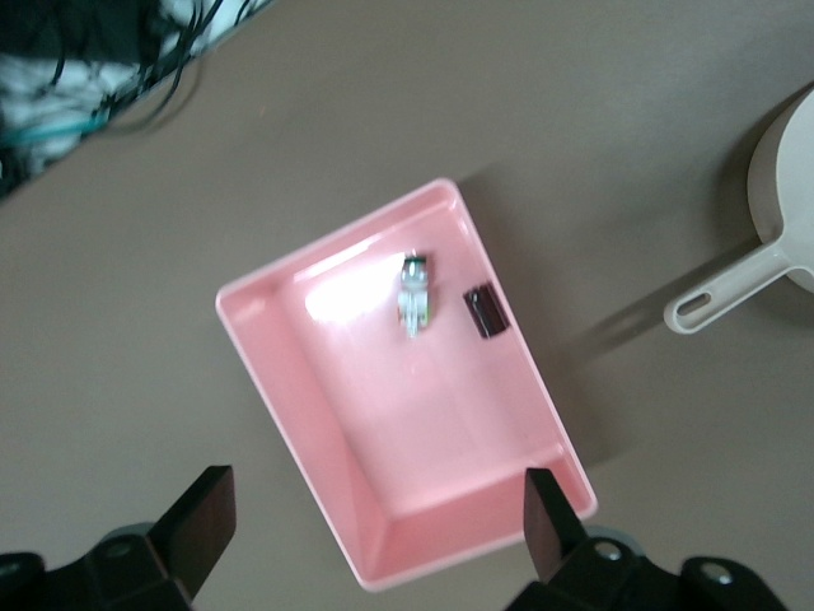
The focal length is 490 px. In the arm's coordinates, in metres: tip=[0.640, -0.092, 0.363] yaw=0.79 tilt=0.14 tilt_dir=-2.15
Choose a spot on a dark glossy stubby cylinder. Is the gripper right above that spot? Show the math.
Dark glossy stubby cylinder: at (487, 312)
Where the gripper would land: (448, 328)
Gap right in the image: about 0.040 m
Gap up in the image: about 0.020 m
Image right, in the arm's axes = (cos(yaw), sin(yaw)) = (cos(0.79), sin(0.79)) = (0.704, 0.710)
Image up, in the arm's axes = (-sin(yaw), cos(yaw)) = (-0.710, 0.704)
Move = gap right * image right + gap up * image up = 0.040 * (0.704, 0.710) + 0.020 * (-0.710, 0.704) = (0.014, 0.042) m
New position = tip + move = (0.640, -0.092) + (0.014, 0.042) = (0.654, -0.050) m
Length of the move = sqrt(0.014^2 + 0.042^2) = 0.044 m
Lined up (within 0.02 m)? 0.044 >= 0.02, so no
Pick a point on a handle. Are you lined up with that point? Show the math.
Handle: at (751, 274)
Where the gripper would land: (448, 328)
Gap right in the image: about 0.265 m
Gap up in the image: about 0.058 m
Image right, in the arm's axes = (cos(yaw), sin(yaw)) = (cos(0.79), sin(0.79)) = (0.704, 0.710)
Image up, in the arm's axes = (-sin(yaw), cos(yaw)) = (-0.710, 0.704)
Move = gap right * image right + gap up * image up = 0.265 * (0.704, 0.710) + 0.058 * (-0.710, 0.704) = (0.145, 0.229) m
New position = tip + move = (0.640, -0.092) + (0.145, 0.229) = (0.785, 0.137) m
Length of the move = sqrt(0.145^2 + 0.229^2) = 0.271 m
Lined up (within 0.02 m)? 0.271 >= 0.02, so no
